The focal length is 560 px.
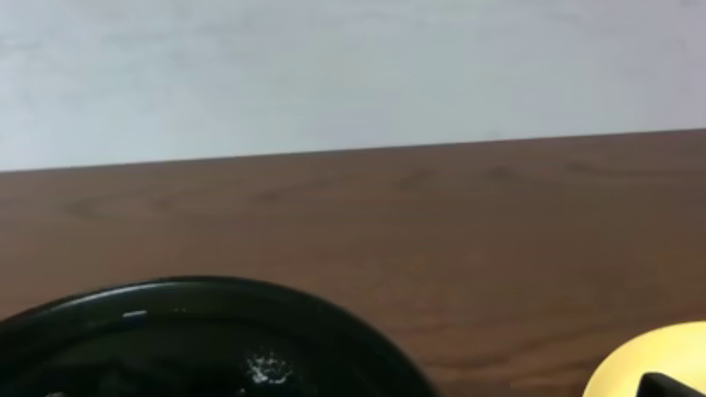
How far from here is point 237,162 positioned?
616 millimetres

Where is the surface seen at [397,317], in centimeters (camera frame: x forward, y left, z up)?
(37.2, -3.0, -8.0)

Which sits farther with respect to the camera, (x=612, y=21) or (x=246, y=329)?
(x=612, y=21)

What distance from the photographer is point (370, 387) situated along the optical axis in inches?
12.28

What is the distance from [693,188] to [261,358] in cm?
40.2

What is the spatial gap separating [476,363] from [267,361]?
5.00 inches

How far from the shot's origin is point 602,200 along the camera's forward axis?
0.488 meters

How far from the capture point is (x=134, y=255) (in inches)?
18.33

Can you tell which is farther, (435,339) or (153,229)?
(153,229)

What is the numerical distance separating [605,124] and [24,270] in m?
0.581

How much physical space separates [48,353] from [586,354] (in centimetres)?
34.1

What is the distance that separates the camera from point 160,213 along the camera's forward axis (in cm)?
52.8

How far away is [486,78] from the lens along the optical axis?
58.3 centimetres

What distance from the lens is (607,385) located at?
27.2 centimetres

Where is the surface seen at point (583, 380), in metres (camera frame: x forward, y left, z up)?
(0.313, -0.130, -0.103)

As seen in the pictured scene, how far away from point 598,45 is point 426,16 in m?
0.174

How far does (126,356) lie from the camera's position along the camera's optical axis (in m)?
0.349

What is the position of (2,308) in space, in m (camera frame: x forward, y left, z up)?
(0.413, 0.267, -0.084)

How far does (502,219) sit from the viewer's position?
0.472m

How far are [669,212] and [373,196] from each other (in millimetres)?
249

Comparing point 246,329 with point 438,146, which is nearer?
point 246,329
